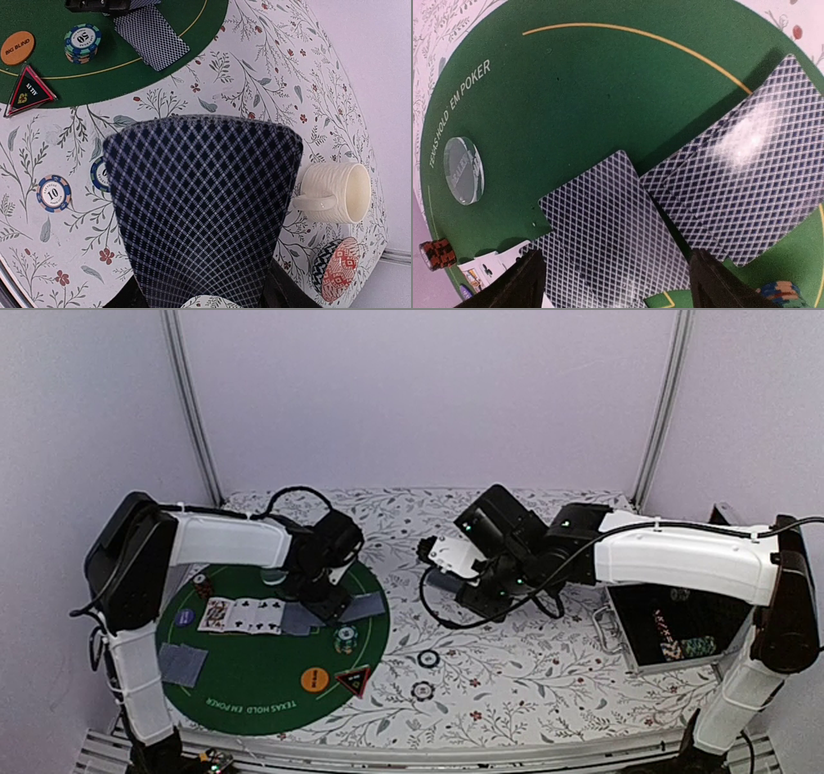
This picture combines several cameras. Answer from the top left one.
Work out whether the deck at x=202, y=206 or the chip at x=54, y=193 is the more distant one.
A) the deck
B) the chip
B
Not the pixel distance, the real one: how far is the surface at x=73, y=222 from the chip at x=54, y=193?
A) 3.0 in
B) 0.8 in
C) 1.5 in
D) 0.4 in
C
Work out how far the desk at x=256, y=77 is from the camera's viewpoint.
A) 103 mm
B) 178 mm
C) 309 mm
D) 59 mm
C
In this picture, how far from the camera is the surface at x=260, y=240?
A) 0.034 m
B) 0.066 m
B
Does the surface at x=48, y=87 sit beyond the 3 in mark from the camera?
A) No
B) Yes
B
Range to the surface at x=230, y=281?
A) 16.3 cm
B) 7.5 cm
B
